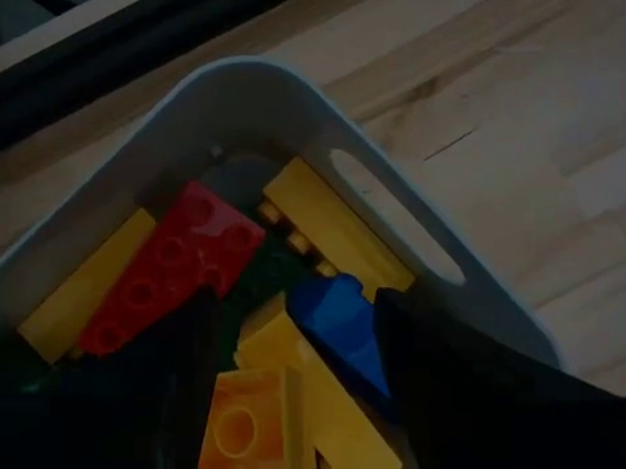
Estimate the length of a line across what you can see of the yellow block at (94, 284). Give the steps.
Physical size ≈ 6.2 cm
Edges: (34, 348), (154, 222)
Apparent size = √((154 - 34)² + (348 - 222)²) = 174 px
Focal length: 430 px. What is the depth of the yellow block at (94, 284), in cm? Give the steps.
Depth = focal length × physical size / apparent size = 430 × 6.2 / 174 = 15.3 cm
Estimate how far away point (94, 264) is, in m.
0.151
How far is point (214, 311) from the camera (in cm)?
9.3
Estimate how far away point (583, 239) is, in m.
0.197
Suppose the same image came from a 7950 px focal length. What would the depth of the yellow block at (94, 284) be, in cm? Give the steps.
Depth = focal length × physical size / apparent size = 7950 × 6.2 / 174 = 283.3 cm
